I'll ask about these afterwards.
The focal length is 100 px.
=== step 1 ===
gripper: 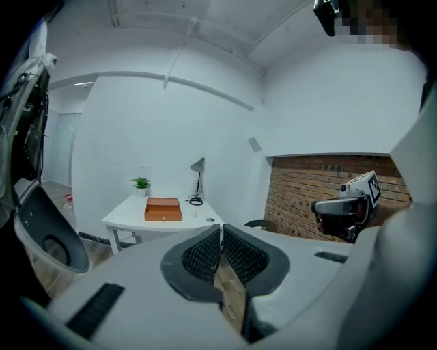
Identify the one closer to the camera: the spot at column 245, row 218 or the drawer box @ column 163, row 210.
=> The drawer box @ column 163, row 210
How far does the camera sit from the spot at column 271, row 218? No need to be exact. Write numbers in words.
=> One hundred thirty-one centimetres
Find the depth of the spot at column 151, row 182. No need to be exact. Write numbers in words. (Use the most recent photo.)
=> One hundred centimetres
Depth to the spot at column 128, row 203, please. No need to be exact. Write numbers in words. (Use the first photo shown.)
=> Sixty-seven centimetres
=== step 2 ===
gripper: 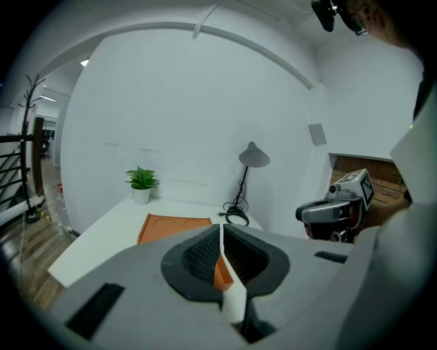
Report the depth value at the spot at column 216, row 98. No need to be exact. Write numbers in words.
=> Fifty-eight centimetres
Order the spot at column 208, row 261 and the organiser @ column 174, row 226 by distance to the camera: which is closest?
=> The spot at column 208, row 261
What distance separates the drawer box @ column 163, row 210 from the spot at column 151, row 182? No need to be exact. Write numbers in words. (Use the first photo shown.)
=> Forty-seven centimetres
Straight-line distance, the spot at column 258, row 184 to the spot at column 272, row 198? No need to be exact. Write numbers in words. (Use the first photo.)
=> Twenty-nine centimetres
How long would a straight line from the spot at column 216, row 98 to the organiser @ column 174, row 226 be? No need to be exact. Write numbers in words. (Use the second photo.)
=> Seventy-three centimetres
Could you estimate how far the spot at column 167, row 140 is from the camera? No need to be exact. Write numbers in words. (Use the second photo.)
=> Fifty-seven centimetres
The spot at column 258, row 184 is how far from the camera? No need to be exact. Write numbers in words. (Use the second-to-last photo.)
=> One hundred thirty-nine centimetres
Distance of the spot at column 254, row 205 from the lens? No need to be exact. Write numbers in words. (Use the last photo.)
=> Seventy-nine centimetres
